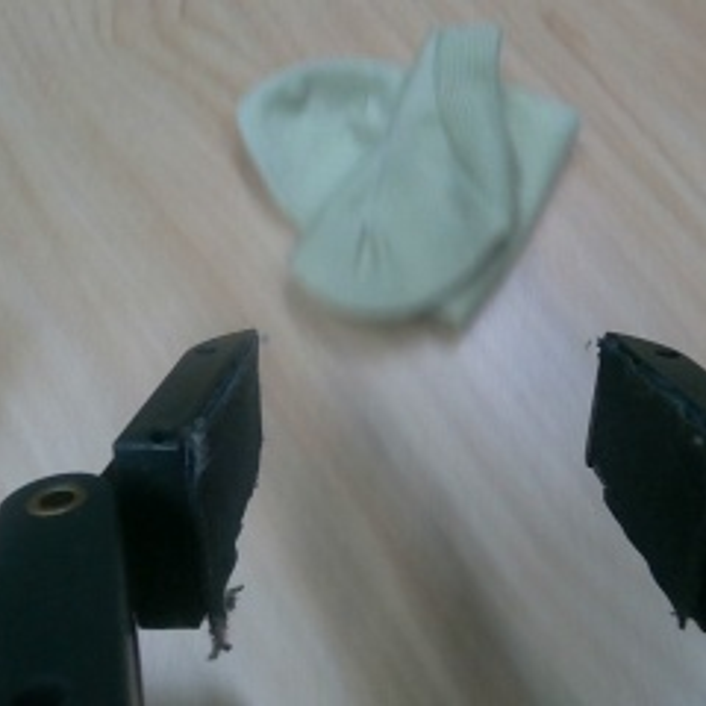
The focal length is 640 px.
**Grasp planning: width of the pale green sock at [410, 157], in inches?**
3.5 inches

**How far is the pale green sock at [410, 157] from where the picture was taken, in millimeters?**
181 millimeters

